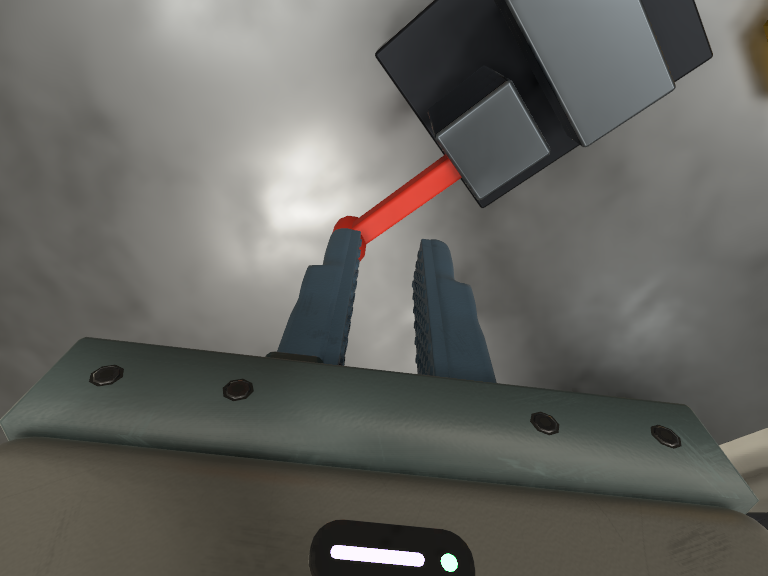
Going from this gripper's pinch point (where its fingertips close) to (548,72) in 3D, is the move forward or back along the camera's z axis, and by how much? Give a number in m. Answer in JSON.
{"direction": "forward", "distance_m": 0.033}

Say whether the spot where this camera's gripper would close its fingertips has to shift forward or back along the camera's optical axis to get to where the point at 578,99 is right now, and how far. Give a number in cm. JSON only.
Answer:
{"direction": "forward", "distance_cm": 3.8}

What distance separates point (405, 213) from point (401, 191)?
0.034 feet

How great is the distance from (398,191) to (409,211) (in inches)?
0.42

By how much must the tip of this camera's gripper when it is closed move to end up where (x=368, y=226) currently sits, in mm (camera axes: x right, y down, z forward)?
(-9, -18, 42)

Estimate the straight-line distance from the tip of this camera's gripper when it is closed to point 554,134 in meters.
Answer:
0.15

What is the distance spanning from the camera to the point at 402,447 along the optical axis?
65mm

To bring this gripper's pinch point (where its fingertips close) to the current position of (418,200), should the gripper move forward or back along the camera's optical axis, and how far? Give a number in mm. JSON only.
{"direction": "forward", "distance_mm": 35}

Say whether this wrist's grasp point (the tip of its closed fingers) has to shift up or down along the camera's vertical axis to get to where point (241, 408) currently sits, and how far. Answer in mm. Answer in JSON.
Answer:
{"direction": "down", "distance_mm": 30}

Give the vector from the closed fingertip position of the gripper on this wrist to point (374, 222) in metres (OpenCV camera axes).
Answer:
(-0.006, -0.019, 0.041)

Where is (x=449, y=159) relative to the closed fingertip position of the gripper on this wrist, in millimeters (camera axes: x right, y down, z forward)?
(26, -43, 22)

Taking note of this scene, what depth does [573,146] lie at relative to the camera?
25.2cm

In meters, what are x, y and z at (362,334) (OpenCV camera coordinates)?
(-0.019, 0.041, 0.387)

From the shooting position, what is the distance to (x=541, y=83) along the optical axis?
0.21 meters

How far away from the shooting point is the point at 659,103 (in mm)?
280

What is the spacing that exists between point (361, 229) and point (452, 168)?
5.0 centimetres

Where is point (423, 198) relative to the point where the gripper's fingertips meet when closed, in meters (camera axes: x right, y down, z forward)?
(0.016, -0.029, 0.034)

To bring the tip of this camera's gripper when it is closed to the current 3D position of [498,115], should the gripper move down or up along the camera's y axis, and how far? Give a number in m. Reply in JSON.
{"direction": "up", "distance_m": 0.058}

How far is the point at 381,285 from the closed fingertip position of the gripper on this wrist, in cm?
19.6

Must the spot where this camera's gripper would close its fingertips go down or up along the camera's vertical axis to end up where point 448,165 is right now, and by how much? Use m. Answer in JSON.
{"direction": "up", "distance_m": 0.042}
